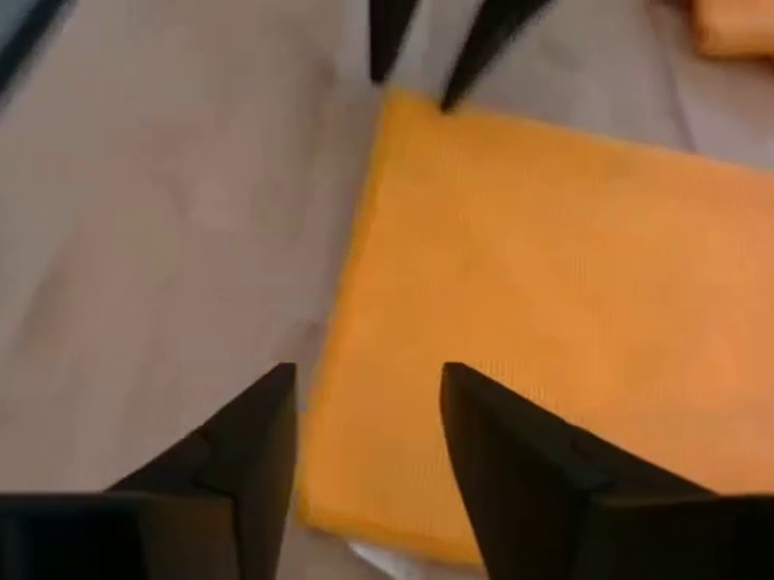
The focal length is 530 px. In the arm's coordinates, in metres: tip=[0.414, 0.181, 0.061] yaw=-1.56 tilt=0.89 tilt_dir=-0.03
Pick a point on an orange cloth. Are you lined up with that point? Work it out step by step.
Orange cloth: pixel (616, 271)
Going straight down, the gripper lands at: (348, 461)
Offset right in the picture ≈ 0.113 m
Offset up in the picture ≈ 0.080 m
Picture right, in the arm's axes = (cos(yaw), sin(yaw)) = (cos(-1.56), sin(-1.56)) = (0.011, -1.000)
Picture up, in the arm's axes = (-sin(yaw), cos(yaw)) = (1.000, 0.011)
Move = offset right · picture right + offset up · picture up = 0.113 · (0.011, -1.000) + 0.080 · (1.000, 0.011) = (0.081, -0.112) m
New position = tip + move = (0.414, 0.181) + (0.081, -0.112) = (0.495, 0.069) m
Length of the move = √(0.081² + (-0.112)²) = 0.138 m
Lined up (within 0.02 m)? 0.138 ≥ 0.02, so no
